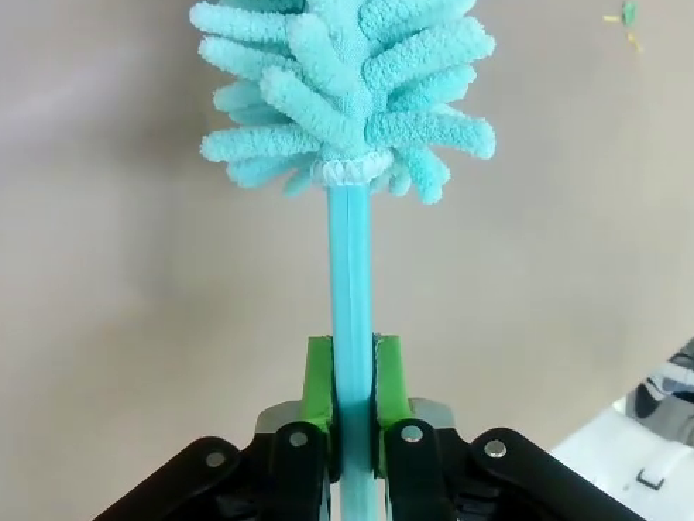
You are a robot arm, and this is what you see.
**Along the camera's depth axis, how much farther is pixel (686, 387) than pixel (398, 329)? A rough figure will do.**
135 centimetres

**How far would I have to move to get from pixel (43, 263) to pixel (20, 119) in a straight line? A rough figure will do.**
6 centimetres

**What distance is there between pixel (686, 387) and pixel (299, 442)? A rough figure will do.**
208 centimetres

